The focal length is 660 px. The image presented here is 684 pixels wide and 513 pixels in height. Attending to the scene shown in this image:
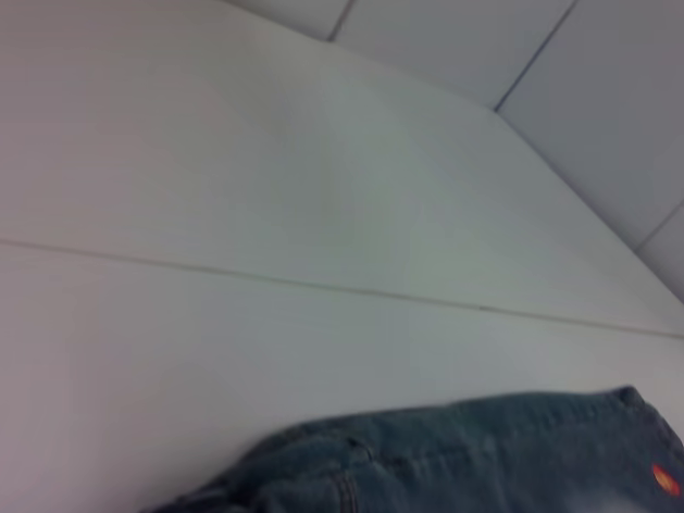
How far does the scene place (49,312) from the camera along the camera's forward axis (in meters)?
0.336

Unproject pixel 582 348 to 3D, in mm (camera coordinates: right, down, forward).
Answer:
(231, 88, 644)

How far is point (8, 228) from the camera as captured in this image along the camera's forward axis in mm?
365

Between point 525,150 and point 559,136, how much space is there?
61 mm

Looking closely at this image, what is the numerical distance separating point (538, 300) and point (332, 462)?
394 millimetres

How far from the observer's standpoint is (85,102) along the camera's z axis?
0.508 metres

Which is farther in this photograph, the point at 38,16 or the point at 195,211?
the point at 38,16

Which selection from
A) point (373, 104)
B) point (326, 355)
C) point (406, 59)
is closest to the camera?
point (326, 355)

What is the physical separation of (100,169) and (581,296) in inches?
21.07

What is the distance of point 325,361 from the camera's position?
422 mm

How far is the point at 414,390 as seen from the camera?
44.8cm

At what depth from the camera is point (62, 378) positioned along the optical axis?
0.310 metres

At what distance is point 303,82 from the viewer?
81.5 cm

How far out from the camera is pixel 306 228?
538 mm

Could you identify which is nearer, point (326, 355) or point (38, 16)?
point (326, 355)

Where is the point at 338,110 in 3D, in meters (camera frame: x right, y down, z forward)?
(-0.004, -0.177, 0.804)

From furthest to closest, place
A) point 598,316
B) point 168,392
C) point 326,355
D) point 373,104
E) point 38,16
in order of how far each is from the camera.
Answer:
point 373,104
point 598,316
point 38,16
point 326,355
point 168,392

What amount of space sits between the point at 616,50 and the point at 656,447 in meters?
0.731

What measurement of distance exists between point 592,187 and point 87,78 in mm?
820

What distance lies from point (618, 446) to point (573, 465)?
0.248ft

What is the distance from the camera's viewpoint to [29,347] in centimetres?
31.4

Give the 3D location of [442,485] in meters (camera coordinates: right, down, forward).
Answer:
(0.058, 0.132, 0.384)

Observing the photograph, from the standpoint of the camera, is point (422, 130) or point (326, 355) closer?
point (326, 355)
